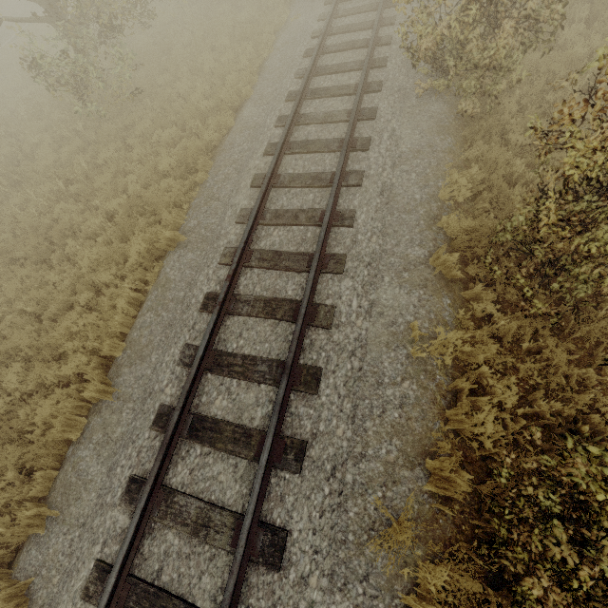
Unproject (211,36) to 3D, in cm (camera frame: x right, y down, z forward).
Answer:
(-373, -1078, 1226)

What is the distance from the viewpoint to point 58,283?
751cm

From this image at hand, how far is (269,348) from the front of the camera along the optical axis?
16.3ft

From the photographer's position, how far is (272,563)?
11.9 feet

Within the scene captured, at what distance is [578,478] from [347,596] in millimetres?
3021

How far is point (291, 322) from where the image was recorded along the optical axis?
5.09m

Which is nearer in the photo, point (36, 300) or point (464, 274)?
point (464, 274)

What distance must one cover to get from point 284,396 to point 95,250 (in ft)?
20.0

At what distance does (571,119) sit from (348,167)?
4171mm

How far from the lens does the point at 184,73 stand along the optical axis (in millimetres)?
11258

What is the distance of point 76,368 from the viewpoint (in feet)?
19.8

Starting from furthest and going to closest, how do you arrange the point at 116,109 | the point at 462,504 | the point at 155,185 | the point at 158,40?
the point at 158,40 → the point at 116,109 → the point at 155,185 → the point at 462,504

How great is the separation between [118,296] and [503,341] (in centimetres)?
764

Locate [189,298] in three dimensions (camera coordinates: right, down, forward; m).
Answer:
(-2.23, -0.10, 5.92)

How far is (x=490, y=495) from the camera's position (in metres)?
3.80

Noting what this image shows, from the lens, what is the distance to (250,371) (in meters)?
4.80

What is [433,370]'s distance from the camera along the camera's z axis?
4488 millimetres

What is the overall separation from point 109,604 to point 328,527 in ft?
9.46

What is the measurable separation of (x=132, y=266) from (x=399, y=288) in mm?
6308

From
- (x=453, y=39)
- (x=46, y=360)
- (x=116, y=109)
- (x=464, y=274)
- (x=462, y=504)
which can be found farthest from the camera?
(x=116, y=109)

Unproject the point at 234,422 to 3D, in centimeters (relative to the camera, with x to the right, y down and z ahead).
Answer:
(-105, 177, 455)

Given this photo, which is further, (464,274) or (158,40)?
(158,40)

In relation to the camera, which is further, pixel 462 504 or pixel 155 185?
pixel 155 185
